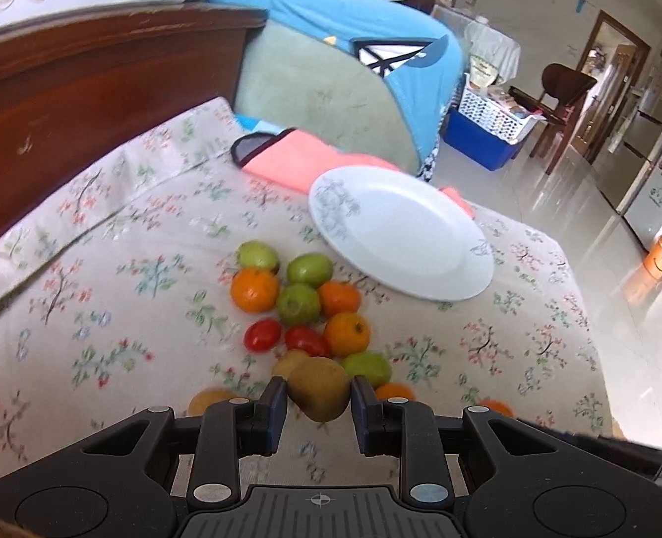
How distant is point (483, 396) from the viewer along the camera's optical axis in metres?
0.254

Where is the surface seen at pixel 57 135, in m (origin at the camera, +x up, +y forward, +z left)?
(0.122, 0.242, 0.236)

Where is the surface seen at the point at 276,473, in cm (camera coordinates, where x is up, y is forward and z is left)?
(-11.0, 17.7, 2.9)

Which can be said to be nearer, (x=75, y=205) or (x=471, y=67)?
(x=75, y=205)

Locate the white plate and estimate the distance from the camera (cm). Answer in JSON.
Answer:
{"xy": [401, 236], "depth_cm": 37.1}

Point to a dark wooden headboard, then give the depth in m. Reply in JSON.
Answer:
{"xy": [74, 117], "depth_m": 0.252}

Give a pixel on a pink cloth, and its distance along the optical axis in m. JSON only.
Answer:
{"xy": [292, 162], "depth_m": 0.396}

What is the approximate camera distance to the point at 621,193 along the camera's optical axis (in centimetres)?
237.9

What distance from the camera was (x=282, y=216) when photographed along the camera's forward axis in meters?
0.351

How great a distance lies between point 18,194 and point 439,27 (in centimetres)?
53.2

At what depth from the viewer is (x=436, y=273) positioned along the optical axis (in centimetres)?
34.3

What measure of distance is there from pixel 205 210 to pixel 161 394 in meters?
0.187

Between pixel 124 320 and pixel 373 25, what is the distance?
476mm

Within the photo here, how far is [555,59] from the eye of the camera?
3.417 metres

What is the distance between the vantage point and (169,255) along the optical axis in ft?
0.895

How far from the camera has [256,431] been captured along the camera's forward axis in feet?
0.312

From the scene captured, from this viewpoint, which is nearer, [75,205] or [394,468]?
[394,468]

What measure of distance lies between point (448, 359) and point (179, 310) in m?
0.202

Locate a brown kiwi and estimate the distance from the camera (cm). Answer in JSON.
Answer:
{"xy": [322, 385], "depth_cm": 13.8}

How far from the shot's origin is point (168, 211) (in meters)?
0.315
